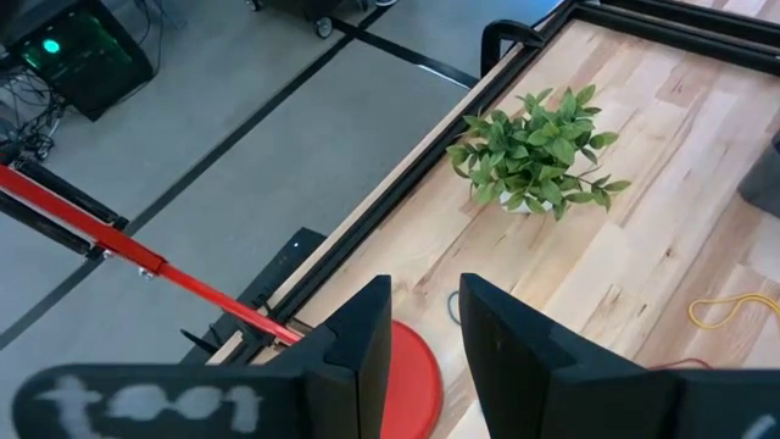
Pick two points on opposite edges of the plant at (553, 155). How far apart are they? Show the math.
True size: about 15.7 cm
Edges: (468, 177), (615, 140)
Apparent size = sqrt((615 - 468)^2 + (177 - 140)^2) = 152 px
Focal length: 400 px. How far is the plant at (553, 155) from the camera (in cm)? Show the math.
Depth = focal length * true size / apparent size = 400 * 15.7 / 152 = 41.3 cm
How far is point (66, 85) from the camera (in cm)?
208.7
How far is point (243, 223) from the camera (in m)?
1.685
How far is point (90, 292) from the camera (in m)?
1.682
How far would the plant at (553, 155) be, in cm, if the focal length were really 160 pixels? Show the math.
Depth = focal length * true size / apparent size = 160 * 15.7 / 152 = 16.5 cm
